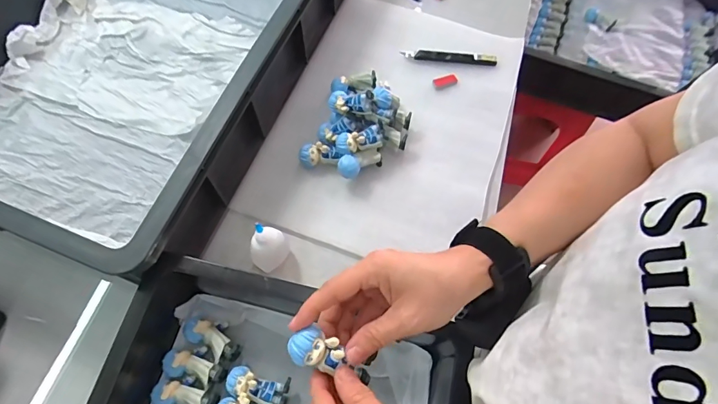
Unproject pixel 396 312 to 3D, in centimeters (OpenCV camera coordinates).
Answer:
(2.6, 7.8, 29.9)

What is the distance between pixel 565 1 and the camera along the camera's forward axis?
913mm

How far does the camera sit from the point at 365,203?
1.726 feet

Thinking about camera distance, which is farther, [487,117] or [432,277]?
[487,117]

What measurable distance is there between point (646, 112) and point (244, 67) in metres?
0.383

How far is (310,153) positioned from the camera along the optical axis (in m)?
0.523

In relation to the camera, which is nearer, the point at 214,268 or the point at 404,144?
the point at 214,268

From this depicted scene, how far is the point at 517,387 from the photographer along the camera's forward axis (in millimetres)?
262

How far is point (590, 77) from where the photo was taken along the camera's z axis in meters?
0.829

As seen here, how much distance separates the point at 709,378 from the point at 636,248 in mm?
67

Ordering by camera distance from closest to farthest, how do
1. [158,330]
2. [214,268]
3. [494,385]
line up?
[494,385] → [214,268] → [158,330]

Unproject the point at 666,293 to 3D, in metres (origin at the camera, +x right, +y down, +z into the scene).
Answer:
(0.153, 0.046, 0.213)

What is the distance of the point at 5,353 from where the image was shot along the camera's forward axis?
17.18 inches

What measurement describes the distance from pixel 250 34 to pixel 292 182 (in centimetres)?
24.7

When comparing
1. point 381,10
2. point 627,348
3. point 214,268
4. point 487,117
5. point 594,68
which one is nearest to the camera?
point 627,348

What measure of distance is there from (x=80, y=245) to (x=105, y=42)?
14.96 inches

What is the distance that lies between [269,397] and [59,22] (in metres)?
0.600

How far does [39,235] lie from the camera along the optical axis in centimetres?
36.7

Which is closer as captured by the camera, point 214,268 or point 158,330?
point 214,268

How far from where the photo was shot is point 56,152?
20.73 inches

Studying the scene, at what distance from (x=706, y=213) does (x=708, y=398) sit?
84 mm

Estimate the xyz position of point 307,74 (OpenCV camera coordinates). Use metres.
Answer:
(-0.076, -0.186, 0.610)

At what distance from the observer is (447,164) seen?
0.559 meters
